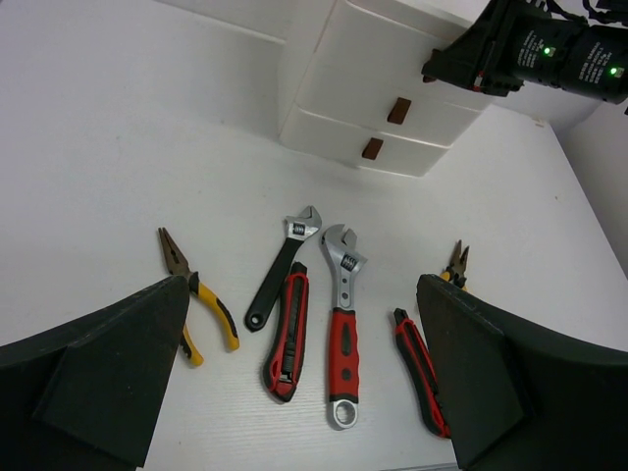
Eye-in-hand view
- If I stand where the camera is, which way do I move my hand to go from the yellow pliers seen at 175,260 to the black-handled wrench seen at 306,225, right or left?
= right
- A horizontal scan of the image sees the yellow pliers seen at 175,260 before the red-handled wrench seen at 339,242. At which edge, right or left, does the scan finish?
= right
